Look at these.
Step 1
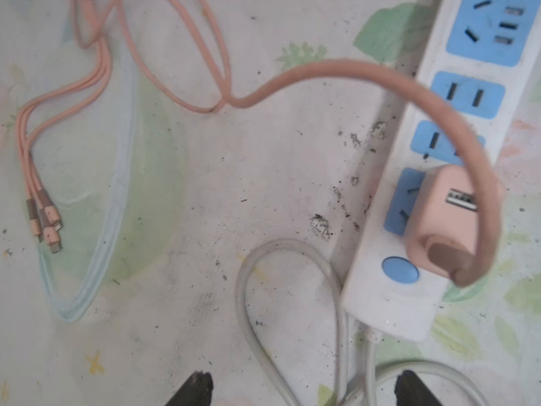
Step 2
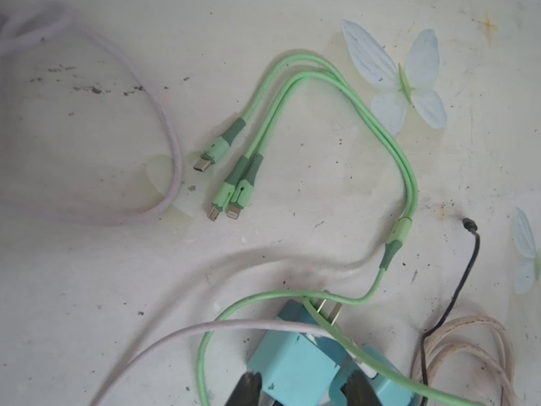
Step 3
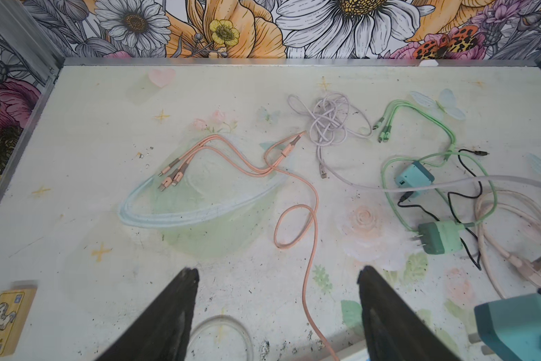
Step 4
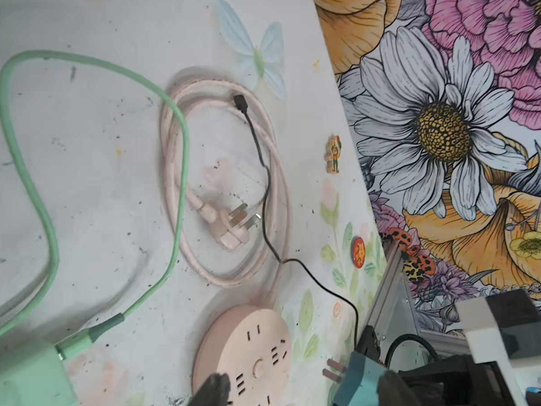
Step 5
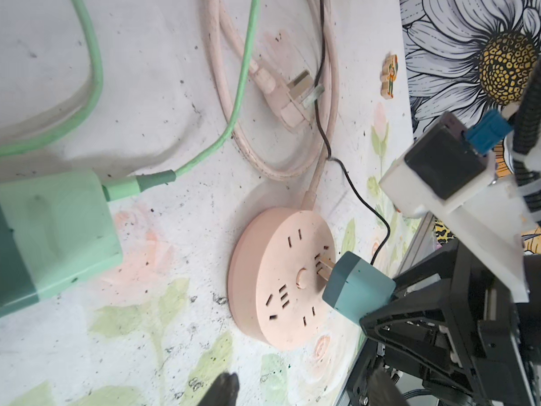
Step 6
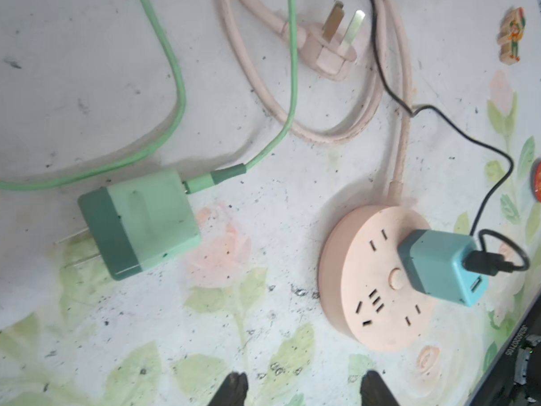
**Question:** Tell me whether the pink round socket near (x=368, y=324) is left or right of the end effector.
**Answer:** right

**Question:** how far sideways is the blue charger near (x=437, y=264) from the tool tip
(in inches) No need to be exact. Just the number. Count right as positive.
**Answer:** +3

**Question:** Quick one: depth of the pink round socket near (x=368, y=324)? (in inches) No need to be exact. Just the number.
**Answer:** 8

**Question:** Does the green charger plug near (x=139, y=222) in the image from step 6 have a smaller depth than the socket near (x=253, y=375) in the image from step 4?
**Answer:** yes

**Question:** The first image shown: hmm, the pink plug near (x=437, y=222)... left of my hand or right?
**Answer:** right

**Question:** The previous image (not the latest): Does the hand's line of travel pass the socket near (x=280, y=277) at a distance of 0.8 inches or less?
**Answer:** no

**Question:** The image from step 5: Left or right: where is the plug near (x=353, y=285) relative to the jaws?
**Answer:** right

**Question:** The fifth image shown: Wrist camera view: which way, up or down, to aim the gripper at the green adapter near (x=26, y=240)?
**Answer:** up

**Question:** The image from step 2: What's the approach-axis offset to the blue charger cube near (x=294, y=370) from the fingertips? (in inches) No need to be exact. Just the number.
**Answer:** 2

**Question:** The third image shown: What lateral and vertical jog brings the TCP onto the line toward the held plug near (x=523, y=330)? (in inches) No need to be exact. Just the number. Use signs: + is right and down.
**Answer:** [+6, +3]

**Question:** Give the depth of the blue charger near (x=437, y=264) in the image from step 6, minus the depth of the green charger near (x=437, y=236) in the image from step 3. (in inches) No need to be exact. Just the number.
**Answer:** -6

